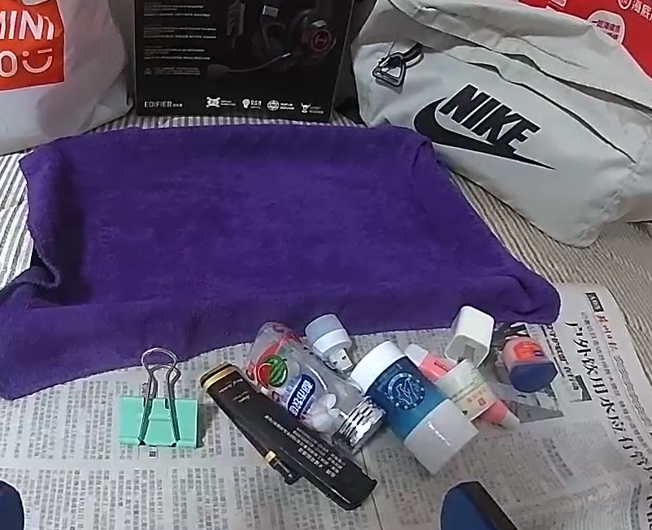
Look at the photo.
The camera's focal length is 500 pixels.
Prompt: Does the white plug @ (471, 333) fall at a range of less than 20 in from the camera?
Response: yes

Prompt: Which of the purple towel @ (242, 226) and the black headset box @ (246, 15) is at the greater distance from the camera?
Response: the black headset box

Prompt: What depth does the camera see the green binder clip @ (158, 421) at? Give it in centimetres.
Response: 24.1 cm

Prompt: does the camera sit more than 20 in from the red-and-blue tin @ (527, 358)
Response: no

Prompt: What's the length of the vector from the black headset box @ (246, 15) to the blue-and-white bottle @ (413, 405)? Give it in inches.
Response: 15.2 in

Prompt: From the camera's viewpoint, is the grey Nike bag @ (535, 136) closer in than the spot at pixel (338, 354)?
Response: no

